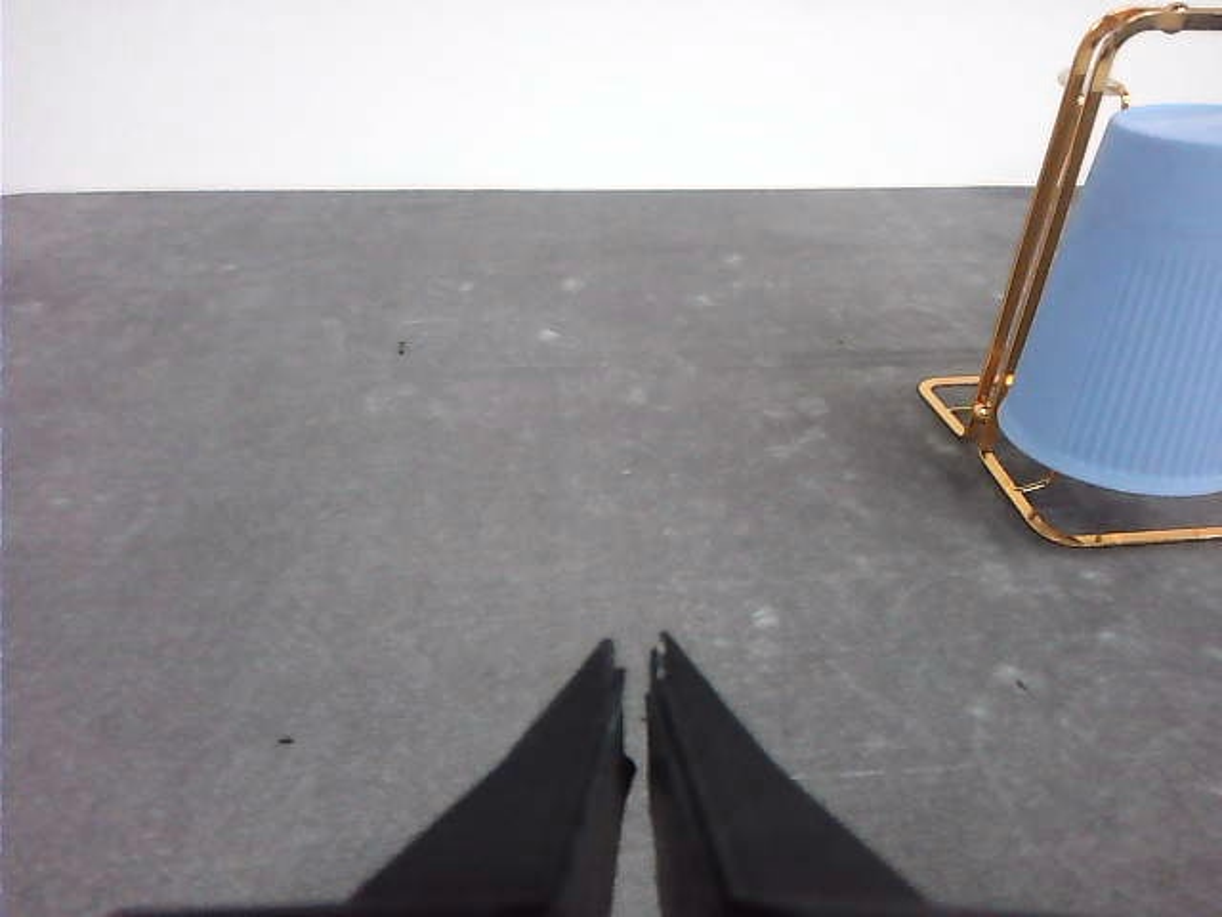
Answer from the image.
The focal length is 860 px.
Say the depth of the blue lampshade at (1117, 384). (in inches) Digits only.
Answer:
11.2
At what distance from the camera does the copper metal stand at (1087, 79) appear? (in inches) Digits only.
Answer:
12.0
